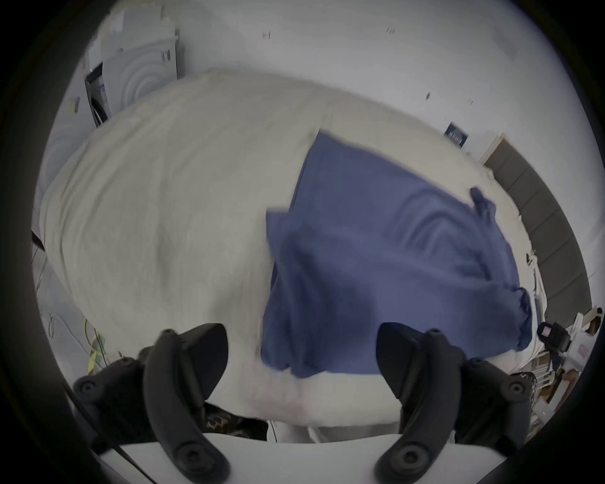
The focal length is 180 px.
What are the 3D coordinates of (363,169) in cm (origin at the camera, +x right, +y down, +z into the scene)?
(9.9, -12.0, 26.6)

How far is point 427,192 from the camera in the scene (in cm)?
28.7

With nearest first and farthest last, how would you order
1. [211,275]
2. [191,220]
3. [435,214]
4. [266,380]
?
[266,380]
[211,275]
[191,220]
[435,214]

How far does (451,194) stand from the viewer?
31.7 cm

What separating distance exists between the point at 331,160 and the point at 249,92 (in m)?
0.402

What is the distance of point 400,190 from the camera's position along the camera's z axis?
260mm

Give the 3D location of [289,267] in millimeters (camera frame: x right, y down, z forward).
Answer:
(-12, 23, 162)

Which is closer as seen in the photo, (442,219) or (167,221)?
(167,221)

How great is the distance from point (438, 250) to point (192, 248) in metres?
0.321

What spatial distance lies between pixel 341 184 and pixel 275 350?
8.46 inches

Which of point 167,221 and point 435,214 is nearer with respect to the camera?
point 167,221

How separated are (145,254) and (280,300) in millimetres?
155

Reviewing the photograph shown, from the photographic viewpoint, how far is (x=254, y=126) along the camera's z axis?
28.1 centimetres

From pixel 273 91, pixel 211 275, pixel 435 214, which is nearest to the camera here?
pixel 211 275

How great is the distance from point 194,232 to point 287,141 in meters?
0.208

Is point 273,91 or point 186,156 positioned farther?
point 273,91

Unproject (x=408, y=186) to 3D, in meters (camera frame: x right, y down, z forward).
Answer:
(0.189, -0.100, 0.274)

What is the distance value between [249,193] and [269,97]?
38.3cm

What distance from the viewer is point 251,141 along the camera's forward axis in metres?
0.255

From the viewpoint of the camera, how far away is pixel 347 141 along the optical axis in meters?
0.307

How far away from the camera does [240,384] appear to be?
0.368 feet

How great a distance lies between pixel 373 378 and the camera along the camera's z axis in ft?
0.437

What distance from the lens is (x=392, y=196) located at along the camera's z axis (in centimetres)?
24.8
